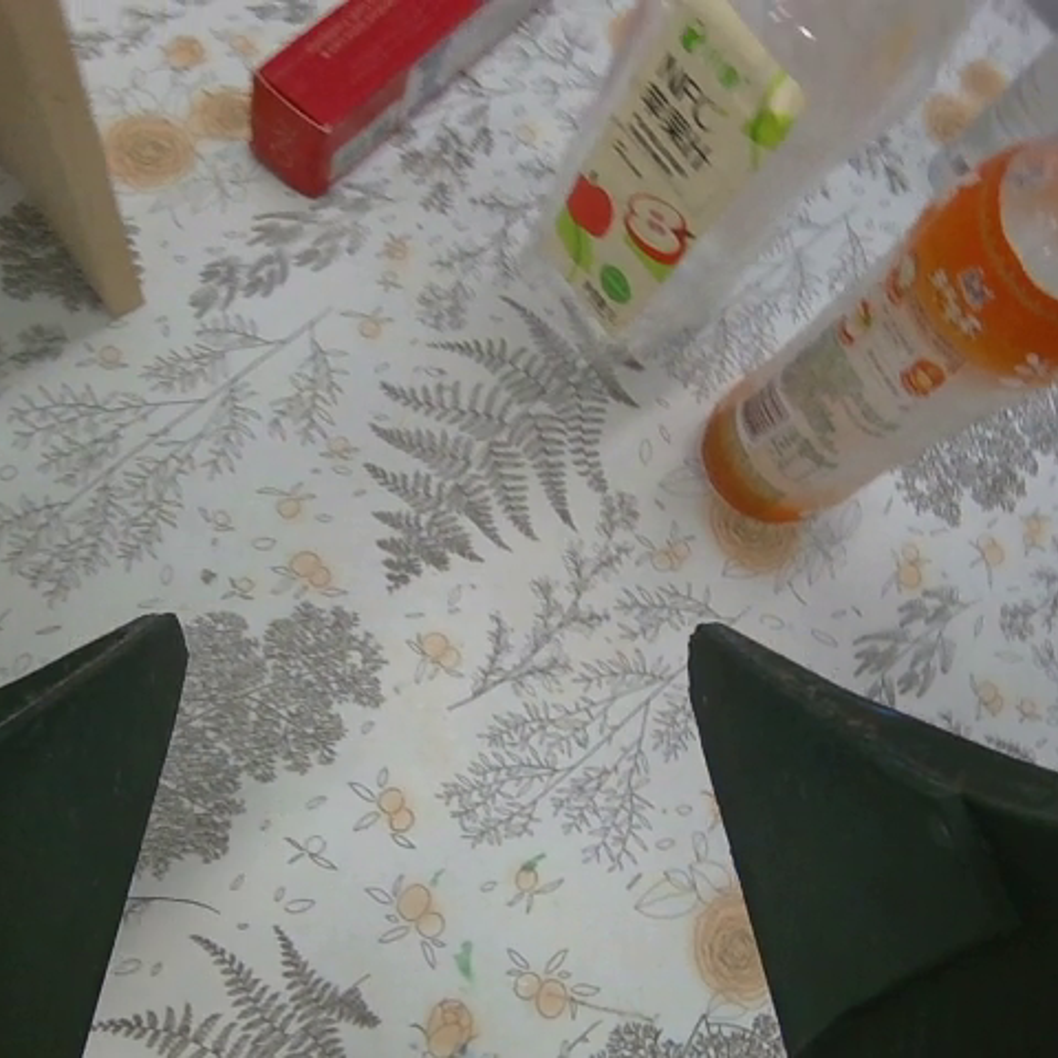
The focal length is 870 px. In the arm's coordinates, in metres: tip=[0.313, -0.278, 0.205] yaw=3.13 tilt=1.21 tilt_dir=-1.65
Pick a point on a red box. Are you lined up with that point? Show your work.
Red box: at (338, 89)
Where the gripper would land, going straight down: (347, 740)
Error right in the picture ≈ -0.019 m
Error up in the picture ≈ 0.252 m
Picture right, in the arm's axes = (cos(yaw), sin(yaw)) = (cos(3.13), sin(3.13)) = (-1.000, 0.012)
Picture up, in the arm's axes = (-sin(yaw), cos(yaw)) = (-0.012, -1.000)
Move = error right · picture right + error up · picture up = -0.019 · (-1.000, 0.012) + 0.252 · (-0.012, -1.000) = (0.016, -0.252) m
Target = tip + move = (0.313, -0.278) + (0.016, -0.252) = (0.329, -0.530) m
Length of the move = √(0.016² + (-0.252)²) = 0.253 m
Lined up (within 0.02 m)? 0.253 ≥ 0.02, so no
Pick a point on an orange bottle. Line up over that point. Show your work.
Orange bottle: at (1023, 276)
Where the gripper would land, going straight down: (347, 740)
Error right in the picture ≈ 0.155 m
Error up in the picture ≈ 0.104 m
Picture right, in the arm's axes = (cos(yaw), sin(yaw)) = (cos(3.13), sin(3.13)) = (-1.000, 0.012)
Picture up, in the arm's axes = (-sin(yaw), cos(yaw)) = (-0.012, -1.000)
Move = error right · picture right + error up · picture up = 0.155 · (-1.000, 0.012) + 0.104 · (-0.012, -1.000) = (-0.156, -0.102) m
Target = tip + move = (0.313, -0.278) + (-0.156, -0.102) = (0.157, -0.380) m
Length of the move = √((-0.156)² + (-0.102)²) = 0.186 m
Lined up already (within 0.02 m)? 0.186 ≥ 0.02, so no
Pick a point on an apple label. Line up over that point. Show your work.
Apple label: at (710, 100)
Where the gripper would land, going straight down: (347, 740)
Error right in the picture ≈ 0.089 m
Error up in the picture ≈ 0.175 m
Picture right, in the arm's axes = (cos(yaw), sin(yaw)) = (cos(3.13), sin(3.13)) = (-1.000, 0.012)
Picture up, in the arm's axes = (-sin(yaw), cos(yaw)) = (-0.012, -1.000)
Move = error right · picture right + error up · picture up = 0.089 · (-1.000, 0.012) + 0.175 · (-0.012, -1.000) = (-0.091, -0.174) m
Target = tip + move = (0.313, -0.278) + (-0.091, -0.174) = (0.222, -0.452) m
Length of the move = √((-0.091)² + (-0.174)²) = 0.196 m
Lined up already (within 0.02 m)? 0.196 ≥ 0.02, so no
